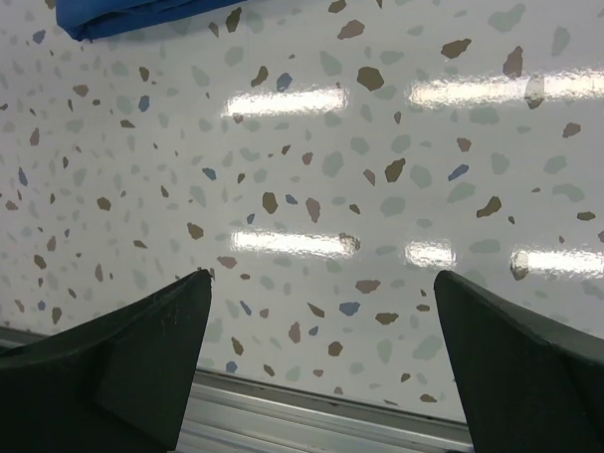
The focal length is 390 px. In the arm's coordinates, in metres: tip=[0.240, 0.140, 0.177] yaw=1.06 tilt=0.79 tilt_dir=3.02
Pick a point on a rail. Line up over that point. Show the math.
Rail: pixel (300, 411)
Going straight down, the gripper lands at: (402, 225)
Offset right in the image ≈ -0.092 m
Offset up in the image ≈ -0.184 m
Image right, in the arm's axes = (cos(yaw), sin(yaw)) = (cos(1.06), sin(1.06)) = (0.489, 0.872)
Image up, in the arm's axes = (-sin(yaw), cos(yaw)) = (-0.872, 0.489)
Move = offset right × image right + offset up × image up = -0.092 × (0.489, 0.872) + (-0.184) × (-0.872, 0.489) = (0.115, -0.170) m
New position = tip + move = (0.240, 0.140) + (0.115, -0.170) = (0.355, -0.030) m
Distance to move = √(0.115² + (-0.170)²) = 0.205 m
Lined up already (within 0.02 m)? 0.205 ≥ 0.02, so no
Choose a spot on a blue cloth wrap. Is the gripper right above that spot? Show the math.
Blue cloth wrap: pixel (130, 8)
Going straight down, the gripper lands at: (402, 225)
Offset right in the image ≈ -0.205 m
Offset up in the image ≈ 0.165 m
Image right, in the arm's axes = (cos(yaw), sin(yaw)) = (cos(1.06), sin(1.06)) = (0.489, 0.872)
Image up, in the arm's axes = (-sin(yaw), cos(yaw)) = (-0.872, 0.489)
Move = offset right × image right + offset up × image up = -0.205 × (0.489, 0.872) + 0.165 × (-0.872, 0.489) = (-0.244, -0.098) m
New position = tip + move = (0.240, 0.140) + (-0.244, -0.098) = (-0.004, 0.042) m
Distance to move = √((-0.244)² + (-0.098)²) = 0.263 m
Lined up (within 0.02 m)? 0.263 ≥ 0.02, so no
